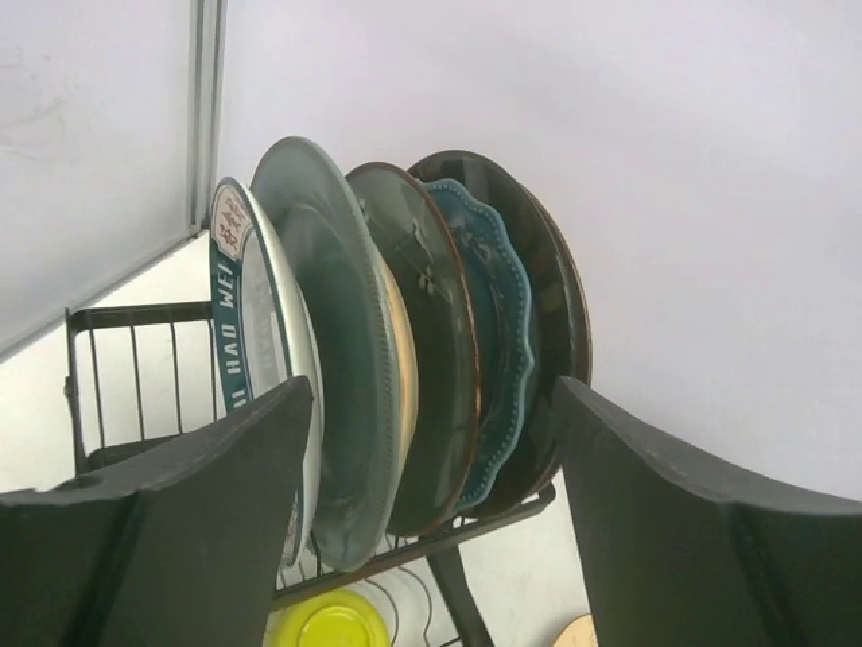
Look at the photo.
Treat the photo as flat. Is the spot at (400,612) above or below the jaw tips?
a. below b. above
a
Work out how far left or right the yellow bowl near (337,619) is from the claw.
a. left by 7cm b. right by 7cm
a
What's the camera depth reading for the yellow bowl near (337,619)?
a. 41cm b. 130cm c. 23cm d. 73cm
a
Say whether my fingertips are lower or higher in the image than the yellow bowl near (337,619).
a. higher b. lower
a
